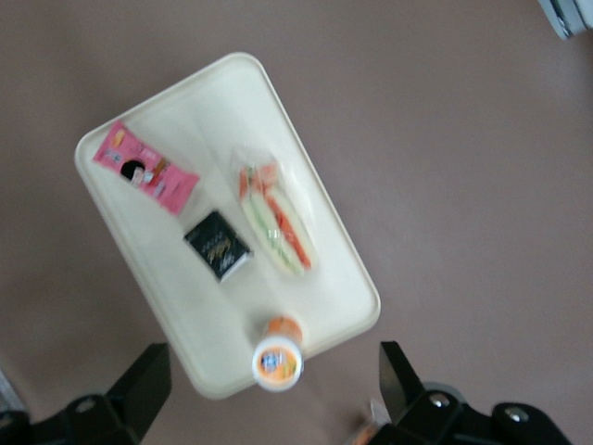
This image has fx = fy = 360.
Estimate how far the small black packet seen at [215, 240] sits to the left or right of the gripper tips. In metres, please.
Left by 0.095 metres
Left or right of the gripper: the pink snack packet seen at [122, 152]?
Left
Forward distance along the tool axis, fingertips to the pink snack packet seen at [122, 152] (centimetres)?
28.0 centimetres
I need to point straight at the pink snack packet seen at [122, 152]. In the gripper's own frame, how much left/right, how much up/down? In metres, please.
Left by 0.202 metres; up by 0.102 metres
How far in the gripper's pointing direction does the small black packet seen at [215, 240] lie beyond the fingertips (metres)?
0.280 metres
